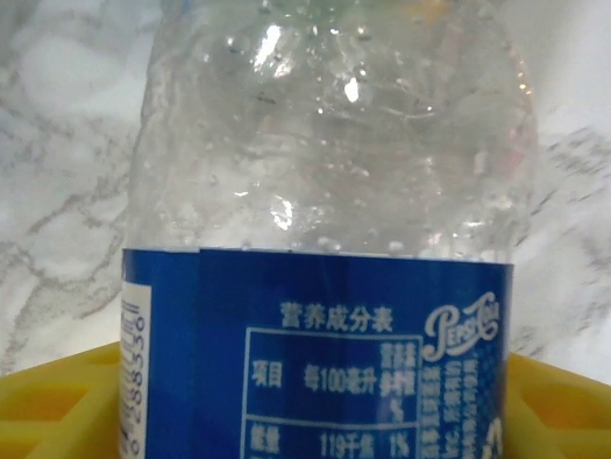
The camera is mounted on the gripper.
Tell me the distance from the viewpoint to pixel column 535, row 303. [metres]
0.139 metres.
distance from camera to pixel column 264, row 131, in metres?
0.069 metres.
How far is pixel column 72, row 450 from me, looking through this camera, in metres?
0.060 metres.
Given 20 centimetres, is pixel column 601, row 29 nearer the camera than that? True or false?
True.
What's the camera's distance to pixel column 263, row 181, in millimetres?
66 millimetres.
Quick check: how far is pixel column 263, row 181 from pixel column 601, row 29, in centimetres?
14.5 centimetres.
